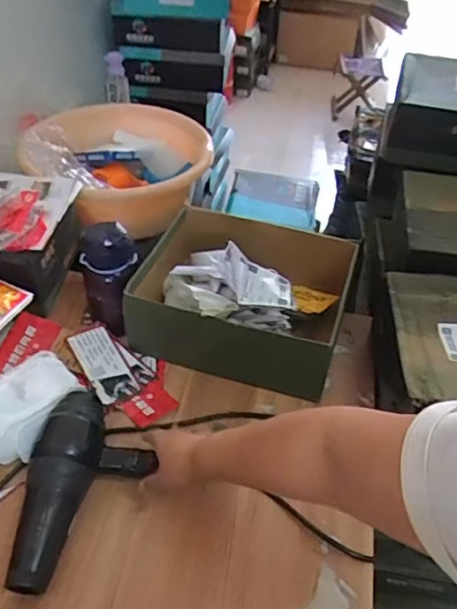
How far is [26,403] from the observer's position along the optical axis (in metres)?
0.758

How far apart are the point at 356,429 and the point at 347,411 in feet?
0.063

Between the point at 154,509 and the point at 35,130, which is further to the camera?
the point at 35,130

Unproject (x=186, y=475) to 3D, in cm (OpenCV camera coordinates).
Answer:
(-4.6, 18.9, 62.3)

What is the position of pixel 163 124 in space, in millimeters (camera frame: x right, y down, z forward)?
(-157, -442, 1369)

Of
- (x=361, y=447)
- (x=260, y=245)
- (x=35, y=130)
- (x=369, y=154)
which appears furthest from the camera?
(x=369, y=154)

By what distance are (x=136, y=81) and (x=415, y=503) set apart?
1.851 metres

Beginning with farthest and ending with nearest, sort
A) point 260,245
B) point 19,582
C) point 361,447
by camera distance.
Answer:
point 260,245
point 19,582
point 361,447

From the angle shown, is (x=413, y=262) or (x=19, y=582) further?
(x=413, y=262)

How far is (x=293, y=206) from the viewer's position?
190.7cm

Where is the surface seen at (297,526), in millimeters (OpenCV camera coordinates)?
(87, 280, 706)

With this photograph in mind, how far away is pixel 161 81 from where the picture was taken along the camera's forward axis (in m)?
1.882

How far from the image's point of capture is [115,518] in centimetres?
70.7

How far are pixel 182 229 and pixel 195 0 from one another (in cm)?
100.3

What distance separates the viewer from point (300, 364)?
813 mm

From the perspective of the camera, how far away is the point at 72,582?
656 mm

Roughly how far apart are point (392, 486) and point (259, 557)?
35.9cm

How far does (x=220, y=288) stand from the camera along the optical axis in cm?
88.4

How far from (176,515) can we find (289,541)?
0.474ft

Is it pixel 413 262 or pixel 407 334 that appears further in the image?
pixel 413 262

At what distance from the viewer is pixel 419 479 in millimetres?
323

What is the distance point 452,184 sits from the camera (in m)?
1.042

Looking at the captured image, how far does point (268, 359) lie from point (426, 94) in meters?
0.636
